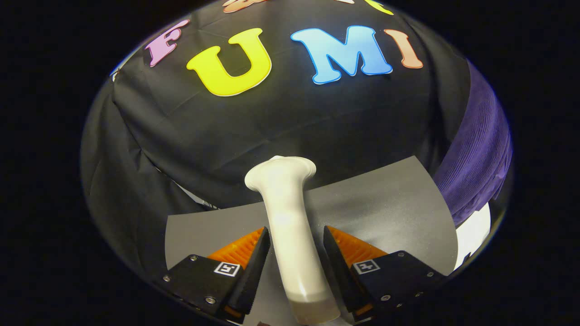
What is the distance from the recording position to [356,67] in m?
0.394

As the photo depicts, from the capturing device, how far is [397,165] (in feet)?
0.535

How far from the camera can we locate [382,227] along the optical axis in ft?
0.415

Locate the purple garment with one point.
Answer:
(480, 149)

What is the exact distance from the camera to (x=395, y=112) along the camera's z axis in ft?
1.727

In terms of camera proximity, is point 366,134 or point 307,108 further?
point 366,134

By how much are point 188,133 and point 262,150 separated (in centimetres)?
31.7

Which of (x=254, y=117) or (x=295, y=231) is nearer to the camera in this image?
(x=295, y=231)

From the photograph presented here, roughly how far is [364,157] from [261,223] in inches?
25.83

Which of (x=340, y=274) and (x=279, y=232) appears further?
(x=279, y=232)

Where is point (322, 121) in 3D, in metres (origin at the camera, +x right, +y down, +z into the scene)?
(0.113, -0.216, 0.554)

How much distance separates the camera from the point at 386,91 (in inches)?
18.10

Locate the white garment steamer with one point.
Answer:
(290, 226)

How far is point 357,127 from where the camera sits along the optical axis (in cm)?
57.6

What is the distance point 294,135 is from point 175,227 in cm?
53.5

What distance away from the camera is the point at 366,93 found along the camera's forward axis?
0.475m

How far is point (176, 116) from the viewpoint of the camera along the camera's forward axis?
1.272 feet

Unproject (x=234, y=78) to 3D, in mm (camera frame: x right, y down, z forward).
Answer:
(-203, -353, 385)

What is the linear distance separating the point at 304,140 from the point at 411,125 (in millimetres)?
588
